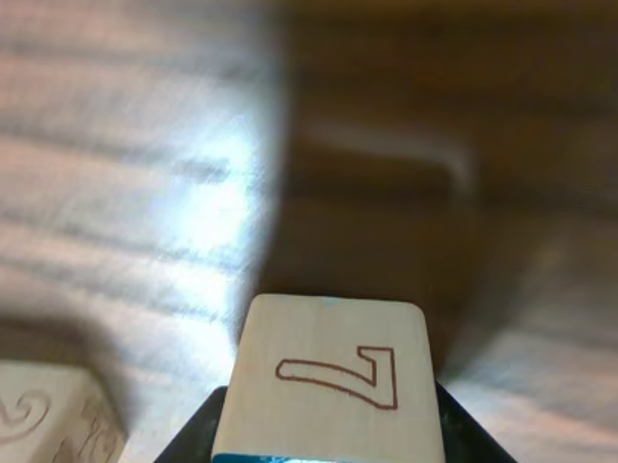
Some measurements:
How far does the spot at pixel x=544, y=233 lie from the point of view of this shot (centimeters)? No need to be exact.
about 7 centimeters
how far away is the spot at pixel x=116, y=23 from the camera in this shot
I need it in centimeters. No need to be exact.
about 7 centimeters
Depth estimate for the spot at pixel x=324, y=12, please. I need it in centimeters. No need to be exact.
about 6 centimeters
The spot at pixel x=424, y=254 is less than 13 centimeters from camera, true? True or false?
true
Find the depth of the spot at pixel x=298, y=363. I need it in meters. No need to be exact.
about 0.07 meters
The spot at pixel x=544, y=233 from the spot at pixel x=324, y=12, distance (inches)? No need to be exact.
about 2 inches
